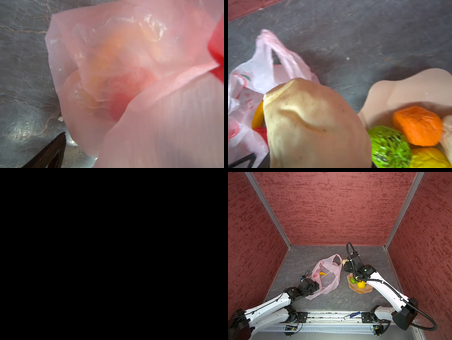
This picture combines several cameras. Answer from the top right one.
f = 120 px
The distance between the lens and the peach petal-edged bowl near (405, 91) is 27.6 cm.
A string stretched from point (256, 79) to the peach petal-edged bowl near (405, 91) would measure 31.5 cm.
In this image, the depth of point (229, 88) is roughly 22.8 cm.
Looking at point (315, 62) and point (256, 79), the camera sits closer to point (256, 79).
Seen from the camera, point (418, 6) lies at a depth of 34.4 cm.
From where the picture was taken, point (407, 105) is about 28.8 cm away.
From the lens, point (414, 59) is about 32.3 cm away.
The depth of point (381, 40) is 34.6 cm.
